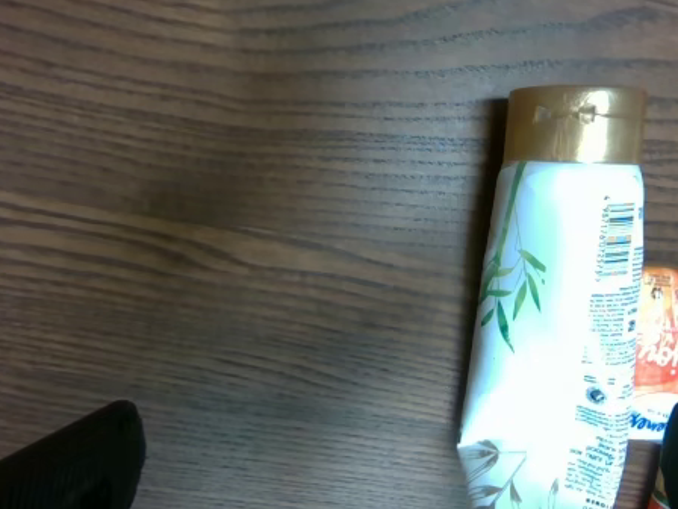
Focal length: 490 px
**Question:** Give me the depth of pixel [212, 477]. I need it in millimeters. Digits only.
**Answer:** 229

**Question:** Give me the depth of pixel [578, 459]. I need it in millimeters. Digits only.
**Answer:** 177

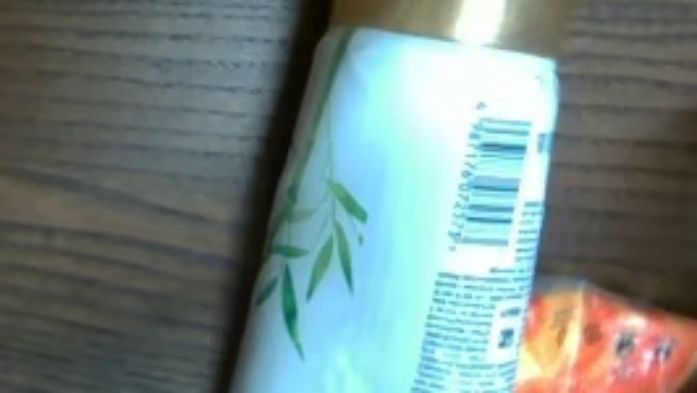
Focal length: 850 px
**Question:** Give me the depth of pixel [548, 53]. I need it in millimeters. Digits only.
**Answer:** 182

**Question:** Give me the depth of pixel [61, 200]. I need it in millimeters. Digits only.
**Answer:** 198

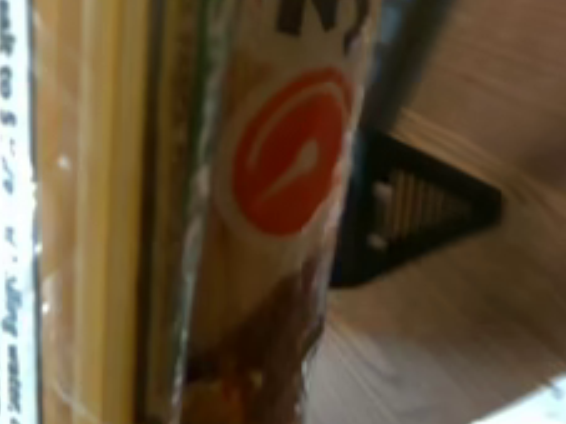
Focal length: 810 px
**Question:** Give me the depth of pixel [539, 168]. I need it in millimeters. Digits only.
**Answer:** 533

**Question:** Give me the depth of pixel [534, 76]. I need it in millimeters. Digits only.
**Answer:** 560

